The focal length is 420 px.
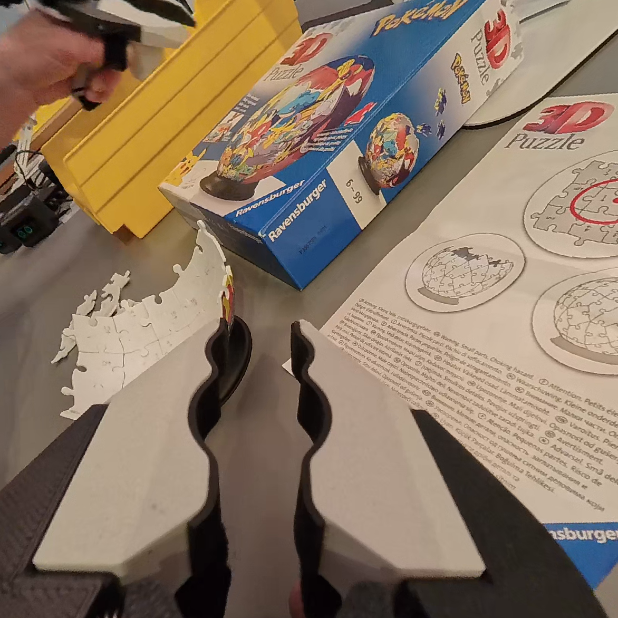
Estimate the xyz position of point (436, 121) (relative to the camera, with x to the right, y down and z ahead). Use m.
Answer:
(0.070, -0.103, 0.271)

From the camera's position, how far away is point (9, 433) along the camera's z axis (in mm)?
321

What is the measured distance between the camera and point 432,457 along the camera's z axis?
8.2 centimetres

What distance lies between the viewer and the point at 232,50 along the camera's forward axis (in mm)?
443

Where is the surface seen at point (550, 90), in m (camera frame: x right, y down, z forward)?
(0.131, -0.117, 0.274)

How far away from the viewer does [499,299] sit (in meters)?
0.193

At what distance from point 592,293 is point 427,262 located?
0.236 feet

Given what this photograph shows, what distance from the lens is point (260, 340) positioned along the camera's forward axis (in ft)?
0.817

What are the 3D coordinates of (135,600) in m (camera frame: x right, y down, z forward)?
(-0.024, 0.040, 0.050)

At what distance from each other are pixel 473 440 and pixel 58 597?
142mm

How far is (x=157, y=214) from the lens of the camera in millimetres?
453

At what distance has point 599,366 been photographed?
0.156 meters

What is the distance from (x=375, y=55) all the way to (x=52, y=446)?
297 millimetres

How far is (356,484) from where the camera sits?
74mm

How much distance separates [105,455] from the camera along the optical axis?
0.242 feet
